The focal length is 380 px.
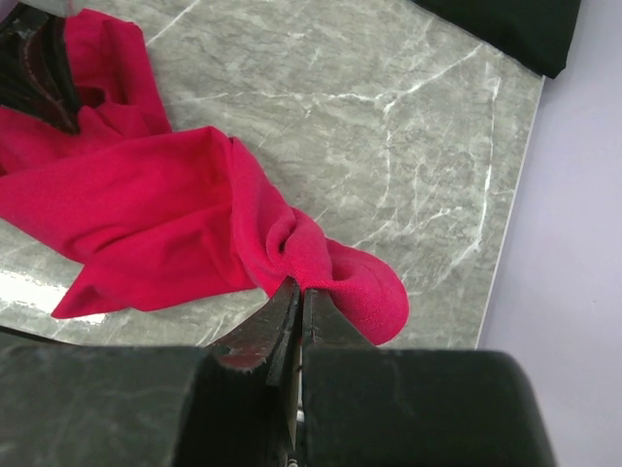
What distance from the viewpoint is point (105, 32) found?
33.6 cm

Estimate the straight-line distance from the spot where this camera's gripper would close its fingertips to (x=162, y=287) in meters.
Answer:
0.214

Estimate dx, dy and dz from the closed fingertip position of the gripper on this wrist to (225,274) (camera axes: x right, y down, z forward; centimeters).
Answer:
(-7.8, 2.1, 19.5)

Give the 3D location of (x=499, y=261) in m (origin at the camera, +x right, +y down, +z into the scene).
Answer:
(0.210, 0.035, 0.442)

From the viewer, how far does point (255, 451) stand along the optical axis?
0.059 meters

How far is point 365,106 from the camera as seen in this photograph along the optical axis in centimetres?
41.2

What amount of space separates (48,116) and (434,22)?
40.5 cm

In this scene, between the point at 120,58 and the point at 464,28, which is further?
the point at 464,28

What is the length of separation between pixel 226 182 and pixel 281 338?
0.282 meters

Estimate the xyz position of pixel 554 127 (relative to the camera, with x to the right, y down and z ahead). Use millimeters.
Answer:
(285, -125, 456)

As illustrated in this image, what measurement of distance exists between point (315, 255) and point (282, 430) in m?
0.083

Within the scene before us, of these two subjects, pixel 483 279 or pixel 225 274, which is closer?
pixel 225 274

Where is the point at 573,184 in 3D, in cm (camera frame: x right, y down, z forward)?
(27.3, -5.0, 40.4)

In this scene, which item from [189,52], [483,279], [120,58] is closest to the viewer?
[120,58]

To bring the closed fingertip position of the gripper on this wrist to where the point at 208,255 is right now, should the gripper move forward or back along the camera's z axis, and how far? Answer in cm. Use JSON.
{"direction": "forward", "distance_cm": 18.8}

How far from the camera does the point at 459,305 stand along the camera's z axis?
0.424 m

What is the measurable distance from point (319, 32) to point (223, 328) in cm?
32.0

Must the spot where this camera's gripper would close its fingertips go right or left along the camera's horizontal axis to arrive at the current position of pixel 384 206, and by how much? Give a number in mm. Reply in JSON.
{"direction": "right", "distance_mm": 76}

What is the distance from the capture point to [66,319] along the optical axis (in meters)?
0.331

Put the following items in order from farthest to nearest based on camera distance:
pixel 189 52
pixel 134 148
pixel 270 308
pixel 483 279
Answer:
pixel 483 279 > pixel 189 52 > pixel 134 148 > pixel 270 308

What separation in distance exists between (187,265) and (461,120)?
1.112 feet

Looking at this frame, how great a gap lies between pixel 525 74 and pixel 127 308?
0.518 metres

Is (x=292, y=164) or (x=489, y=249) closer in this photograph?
(x=292, y=164)

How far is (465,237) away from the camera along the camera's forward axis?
0.431 meters

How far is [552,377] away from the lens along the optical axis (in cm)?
35.2

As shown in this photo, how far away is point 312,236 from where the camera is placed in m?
0.166

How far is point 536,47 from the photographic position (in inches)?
17.58
